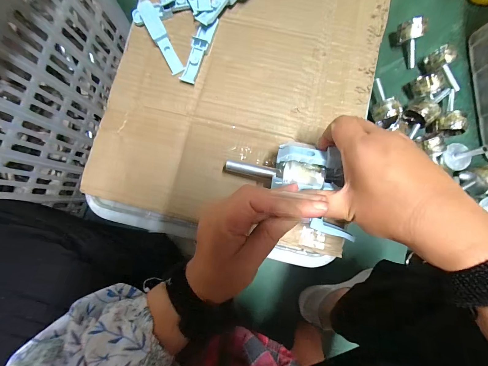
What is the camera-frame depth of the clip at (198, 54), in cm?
30.7
